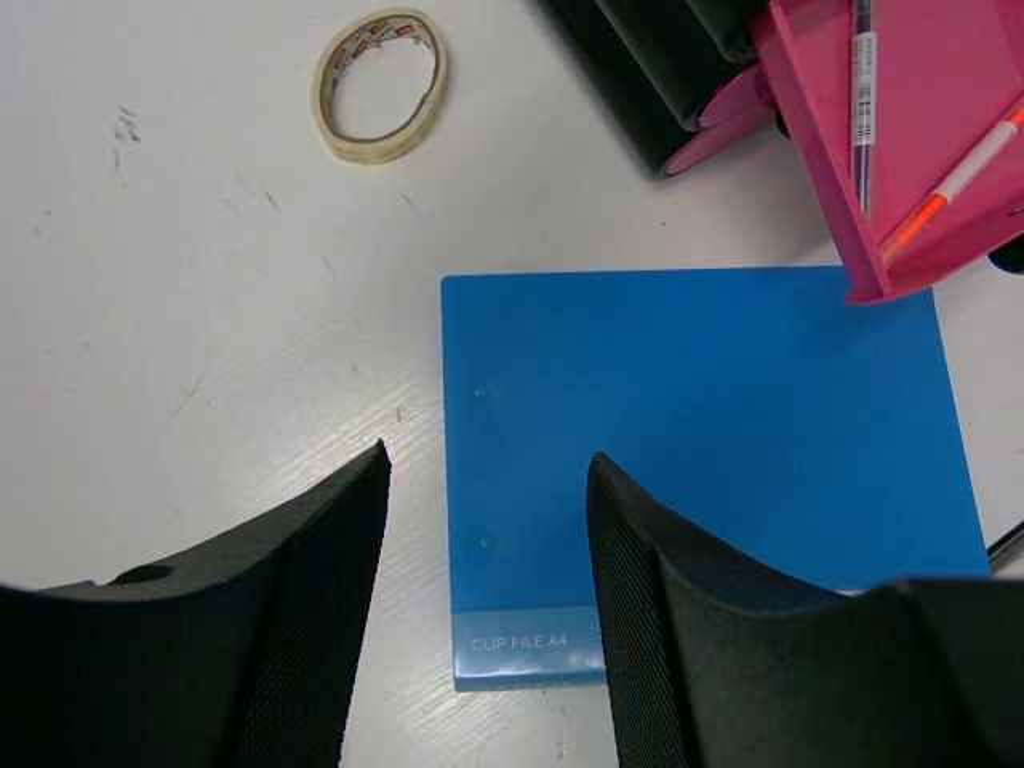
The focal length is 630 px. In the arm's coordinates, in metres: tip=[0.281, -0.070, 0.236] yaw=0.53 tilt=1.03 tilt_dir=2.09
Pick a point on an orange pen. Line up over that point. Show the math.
Orange pen: pixel (962, 180)
Where the gripper would land: (494, 473)
Offset right in the picture ≈ 0.216 m
Offset up in the picture ≈ 0.137 m
Picture right, in the arm's axes = (cos(yaw), sin(yaw)) = (cos(0.53), sin(0.53)) = (0.863, 0.506)
Picture up, in the arm's axes = (-sin(yaw), cos(yaw)) = (-0.506, 0.863)
Move = offset right × picture right + offset up × picture up = 0.216 × (0.863, 0.506) + 0.137 × (-0.506, 0.863) = (0.117, 0.228) m
Goal = tip + move = (0.281, -0.070) + (0.117, 0.228) = (0.398, 0.158) m
Distance to move = √(0.117² + 0.228²) = 0.256 m
Lined up to begin with (within 0.02 m)? 0.256 ≥ 0.02, so no
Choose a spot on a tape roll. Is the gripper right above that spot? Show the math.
Tape roll: pixel (386, 24)
Where the gripper would land: (494, 473)
Offset right in the picture ≈ -0.075 m
Offset up in the picture ≈ 0.283 m
Picture right, in the arm's axes = (cos(yaw), sin(yaw)) = (cos(0.53), sin(0.53)) = (0.863, 0.506)
Picture up, in the arm's axes = (-sin(yaw), cos(yaw)) = (-0.506, 0.863)
Move = offset right × picture right + offset up × picture up = -0.075 × (0.863, 0.506) + 0.283 × (-0.506, 0.863) = (-0.208, 0.206) m
Goal = tip + move = (0.281, -0.070) + (-0.208, 0.206) = (0.073, 0.136) m
Distance to move = √((-0.208)² + 0.206²) = 0.293 m
Lined up (within 0.02 m)? 0.293 ≥ 0.02, so no
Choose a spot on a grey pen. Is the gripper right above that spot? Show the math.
Grey pen: pixel (866, 36)
Where the gripper would land: (494, 473)
Offset right in the picture ≈ 0.162 m
Offset up in the picture ≈ 0.192 m
Picture right, in the arm's axes = (cos(yaw), sin(yaw)) = (cos(0.53), sin(0.53)) = (0.863, 0.506)
Picture up, in the arm's axes = (-sin(yaw), cos(yaw)) = (-0.506, 0.863)
Move = offset right × picture right + offset up × picture up = 0.162 × (0.863, 0.506) + 0.192 × (-0.506, 0.863) = (0.043, 0.248) m
Goal = tip + move = (0.281, -0.070) + (0.043, 0.248) = (0.324, 0.178) m
Distance to move = √(0.043² + 0.248²) = 0.252 m
Lined up (within 0.02 m)? 0.252 ≥ 0.02, so no
